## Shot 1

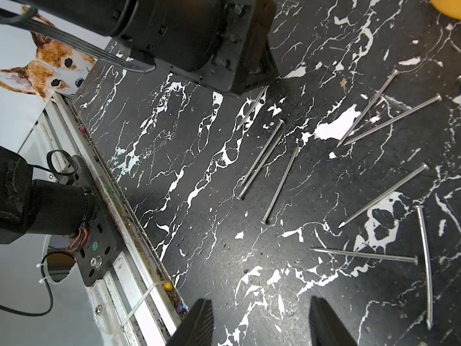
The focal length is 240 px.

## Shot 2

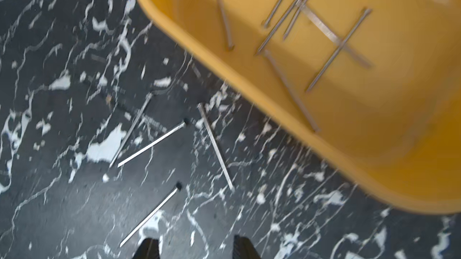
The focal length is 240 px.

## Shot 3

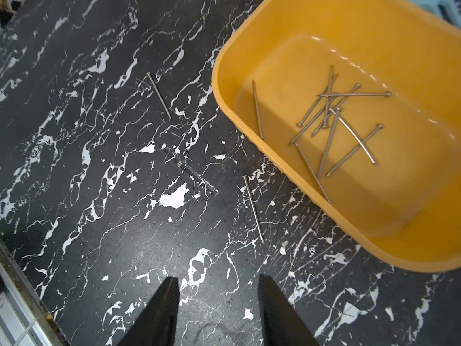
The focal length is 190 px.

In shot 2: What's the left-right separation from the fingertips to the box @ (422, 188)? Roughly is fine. Right: 127 millimetres
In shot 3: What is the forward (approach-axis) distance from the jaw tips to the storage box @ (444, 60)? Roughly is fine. About 127 millimetres
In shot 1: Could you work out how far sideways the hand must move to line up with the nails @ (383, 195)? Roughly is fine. Right: 93 millimetres
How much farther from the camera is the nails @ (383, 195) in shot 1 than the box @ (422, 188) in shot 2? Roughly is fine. 44 millimetres
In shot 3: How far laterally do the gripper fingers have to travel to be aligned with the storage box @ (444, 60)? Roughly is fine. Right: 190 millimetres
